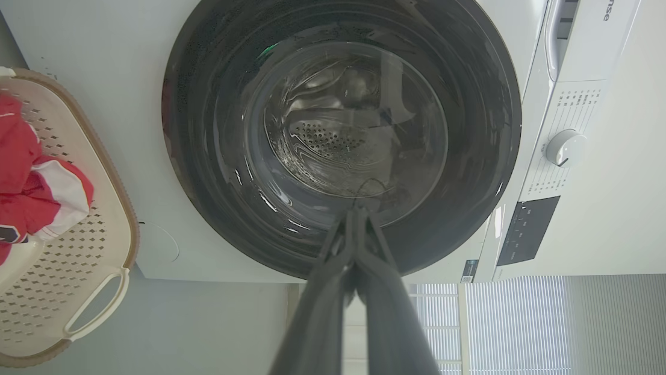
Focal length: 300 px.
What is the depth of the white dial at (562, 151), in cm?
43.8
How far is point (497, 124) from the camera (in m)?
0.38
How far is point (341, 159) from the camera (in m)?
0.51
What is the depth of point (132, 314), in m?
0.62
